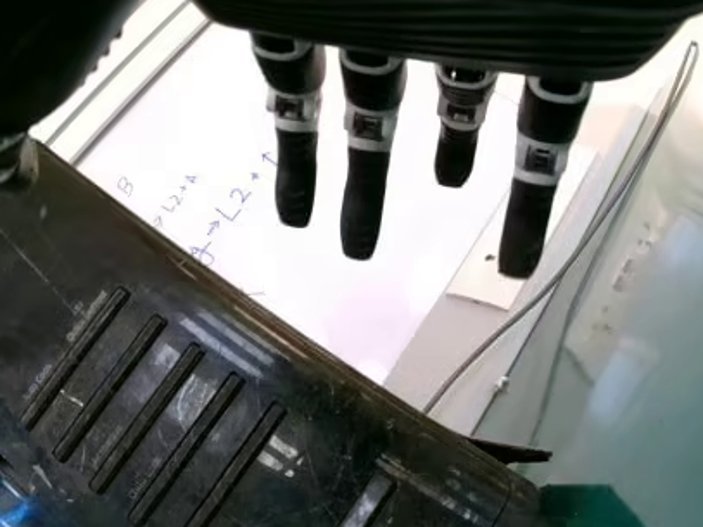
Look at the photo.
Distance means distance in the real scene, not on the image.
dist pixel (x=7, y=431) to pixel (x=367, y=526): 14 centimetres
distance from camera to pixel (x=367, y=526): 20 centimetres
measured depth of pixel (x=234, y=424): 22 centimetres
